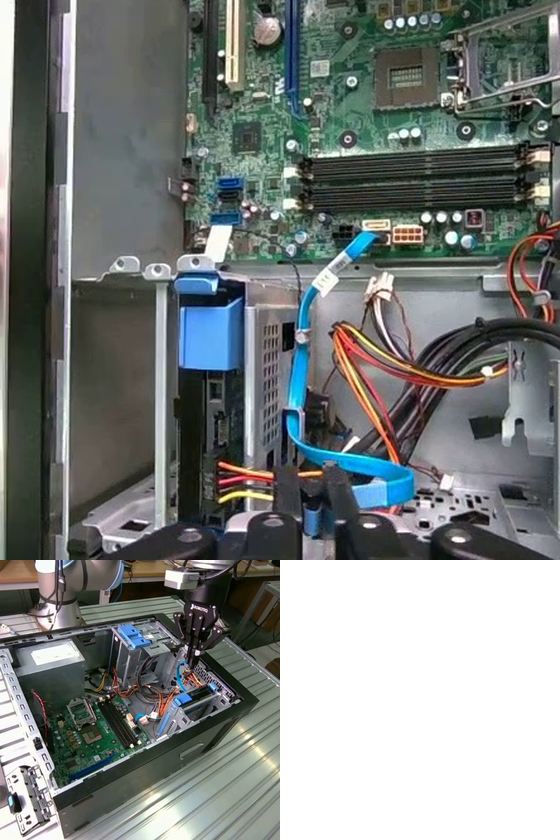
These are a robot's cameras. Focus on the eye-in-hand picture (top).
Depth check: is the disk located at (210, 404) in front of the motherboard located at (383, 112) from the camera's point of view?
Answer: yes
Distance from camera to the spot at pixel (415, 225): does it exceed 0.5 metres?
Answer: no
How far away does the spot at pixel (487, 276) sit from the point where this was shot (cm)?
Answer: Approximately 31.7 centimetres.
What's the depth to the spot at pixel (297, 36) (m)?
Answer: Its depth is about 0.348 metres.
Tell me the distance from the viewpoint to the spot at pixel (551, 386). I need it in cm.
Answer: 26.1 centimetres.
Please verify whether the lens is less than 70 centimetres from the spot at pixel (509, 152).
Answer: yes
